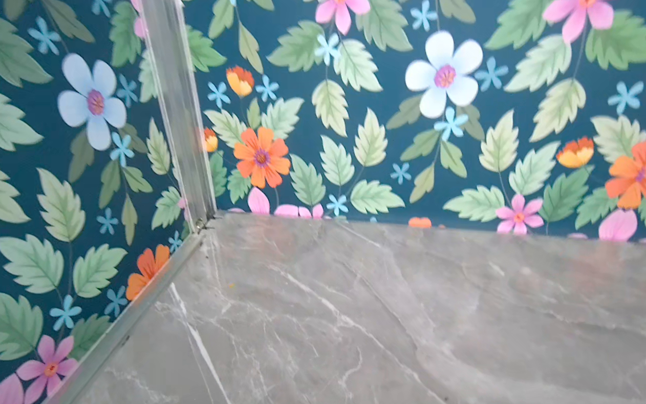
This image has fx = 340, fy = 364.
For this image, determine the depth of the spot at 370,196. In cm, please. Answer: 51.8 centimetres from the camera.
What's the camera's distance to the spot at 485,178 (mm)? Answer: The spot at 485,178 sits about 481 millimetres away.
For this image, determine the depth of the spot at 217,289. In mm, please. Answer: 372 millimetres, roughly.
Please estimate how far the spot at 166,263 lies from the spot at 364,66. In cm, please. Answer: I'd say 37.7 centimetres.
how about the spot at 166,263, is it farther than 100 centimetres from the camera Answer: No
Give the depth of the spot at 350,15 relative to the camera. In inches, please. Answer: I'd say 17.0 inches.
